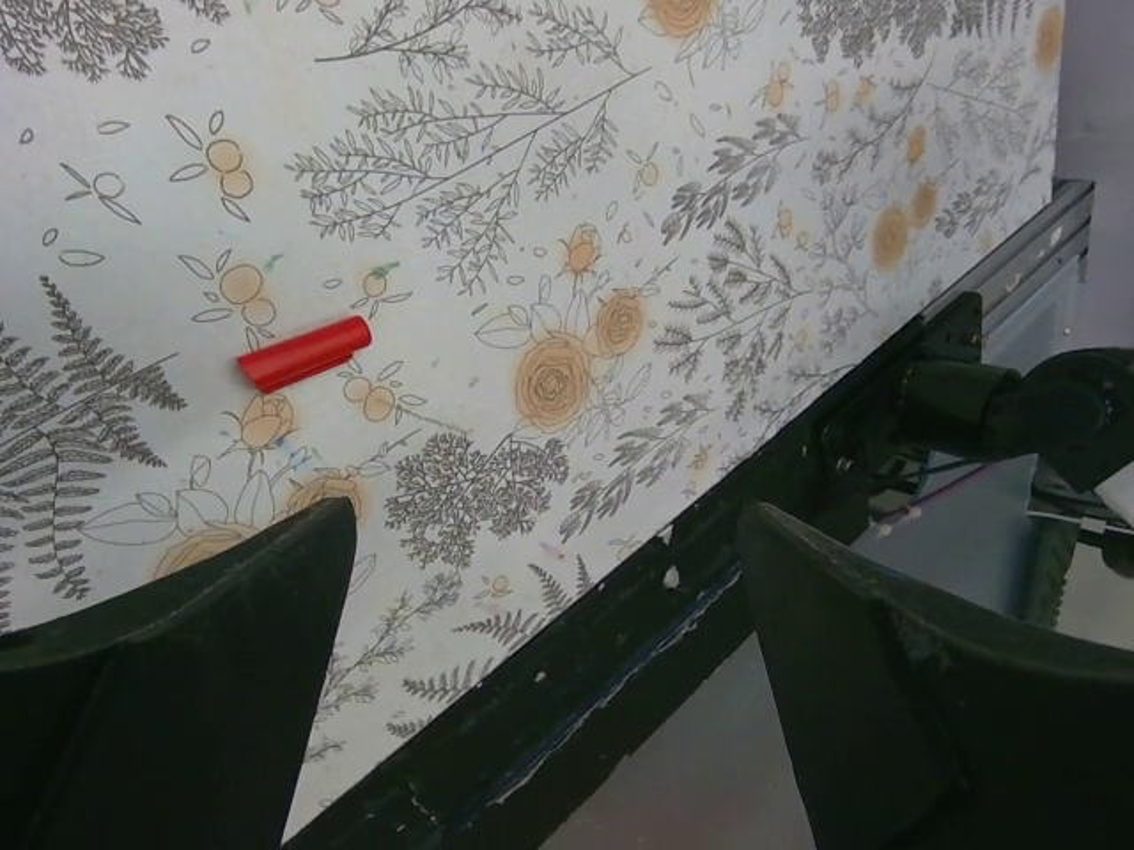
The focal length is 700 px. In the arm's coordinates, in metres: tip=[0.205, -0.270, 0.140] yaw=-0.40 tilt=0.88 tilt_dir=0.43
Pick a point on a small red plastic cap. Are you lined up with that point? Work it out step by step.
Small red plastic cap: at (289, 362)
Spot straight below the gripper: (331, 412)
Gap right in the image ≈ -0.015 m
Gap up in the image ≈ 0.021 m
Image right, in the arm's axes = (cos(yaw), sin(yaw)) = (cos(-0.40), sin(-0.40)) = (0.921, -0.389)
Image up, in the arm's axes = (-sin(yaw), cos(yaw)) = (0.389, 0.921)
Move = gap right · image right + gap up · image up = -0.015 · (0.921, -0.389) + 0.021 · (0.389, 0.921) = (-0.006, 0.025) m
Target = tip + move = (0.205, -0.270) + (-0.006, 0.025) = (0.199, -0.245) m
Length of the move = √((-0.006)² + 0.025²) = 0.026 m
Lined up (within 0.02 m)? 0.026 ≥ 0.02, so no
